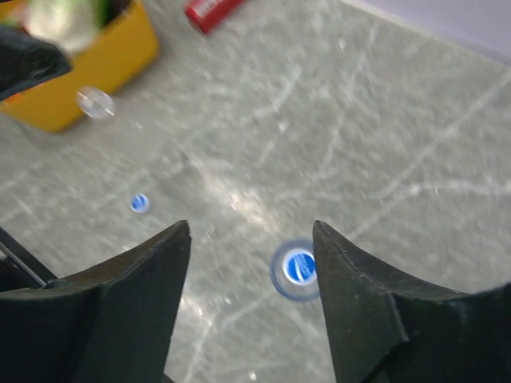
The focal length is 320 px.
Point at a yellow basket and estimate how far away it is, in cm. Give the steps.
Position in the image: (124, 48)
Edge pixels: (26, 122), (150, 25)
Span in pixels = sqrt((150 - 26)^2 + (122 - 25)^2) = 157 px
Physical span ≈ 26.7 cm
Depth = focal length * physical span / span in pixels = 320 * 26.7 / 157 = 54.4 cm
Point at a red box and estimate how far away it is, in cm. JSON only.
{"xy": [204, 13], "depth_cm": 57.5}
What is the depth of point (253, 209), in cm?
50.1
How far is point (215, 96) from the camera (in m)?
0.57
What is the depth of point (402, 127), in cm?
51.2
